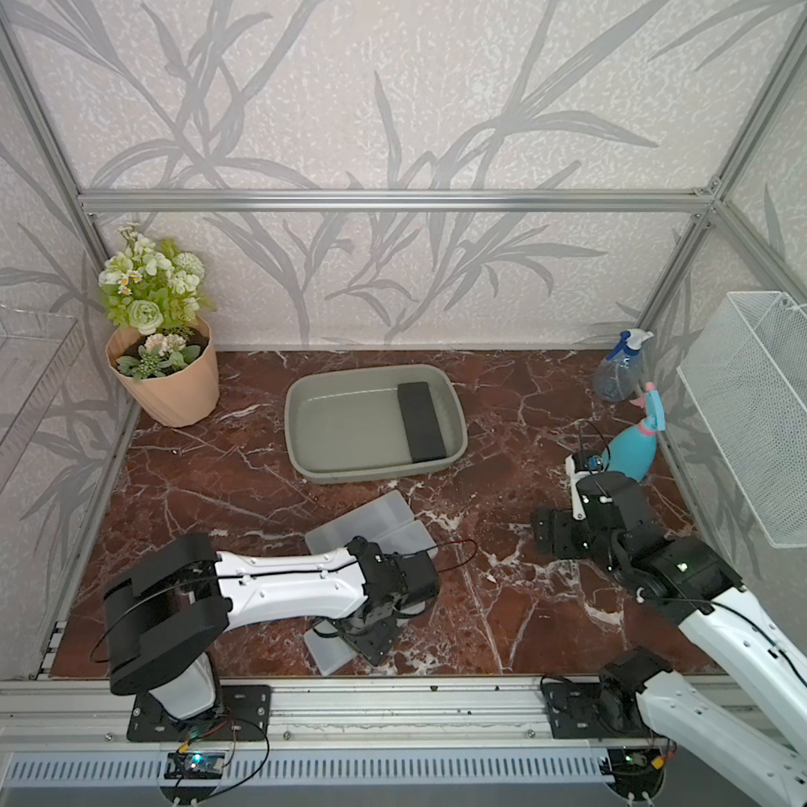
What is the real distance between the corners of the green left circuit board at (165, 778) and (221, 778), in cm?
8.7
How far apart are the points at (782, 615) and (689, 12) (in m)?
0.952
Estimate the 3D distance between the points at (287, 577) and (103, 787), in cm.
49.7
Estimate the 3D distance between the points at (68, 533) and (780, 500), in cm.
124.3
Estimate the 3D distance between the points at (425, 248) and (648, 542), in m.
0.713
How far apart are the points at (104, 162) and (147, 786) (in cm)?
99.7
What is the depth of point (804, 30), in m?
0.751
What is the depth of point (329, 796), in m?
0.692
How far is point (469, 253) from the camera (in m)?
1.089
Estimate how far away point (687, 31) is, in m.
0.779
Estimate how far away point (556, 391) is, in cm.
116.3
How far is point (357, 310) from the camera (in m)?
1.191
